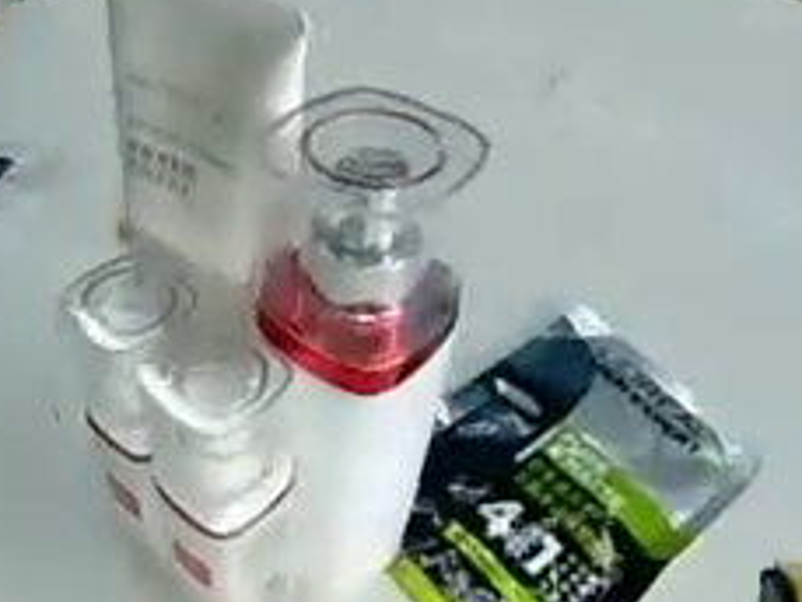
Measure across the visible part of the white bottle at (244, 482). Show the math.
Actual span ≈ 3.3 cm
Endpoints: (156, 486), (293, 481)
Apparent span = √((293 - 156)² + (486 - 481)²) = 137 px
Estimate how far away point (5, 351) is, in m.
0.304
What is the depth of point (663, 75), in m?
0.560
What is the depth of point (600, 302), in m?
0.346
